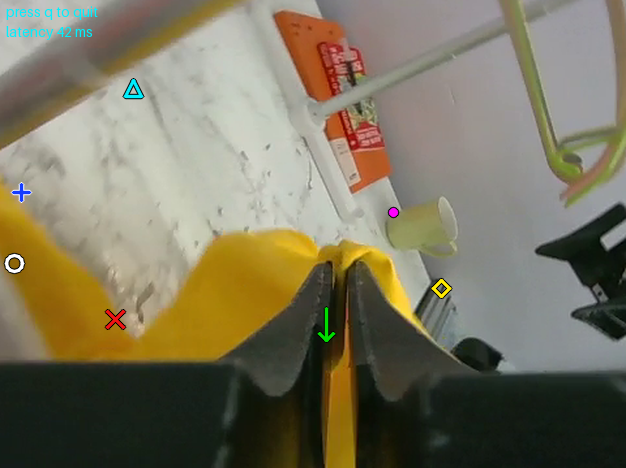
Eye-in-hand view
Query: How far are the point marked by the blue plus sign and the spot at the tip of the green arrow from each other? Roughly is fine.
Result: ~16 inches
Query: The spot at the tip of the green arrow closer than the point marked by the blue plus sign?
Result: Yes
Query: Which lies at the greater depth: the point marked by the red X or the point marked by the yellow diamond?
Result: The point marked by the yellow diamond
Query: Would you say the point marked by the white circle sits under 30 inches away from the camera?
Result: Yes
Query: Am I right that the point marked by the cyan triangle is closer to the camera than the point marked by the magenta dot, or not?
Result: Yes
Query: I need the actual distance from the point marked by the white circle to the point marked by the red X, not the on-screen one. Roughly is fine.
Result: ~3 inches
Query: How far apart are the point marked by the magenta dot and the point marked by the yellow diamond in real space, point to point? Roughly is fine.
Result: ~9 inches
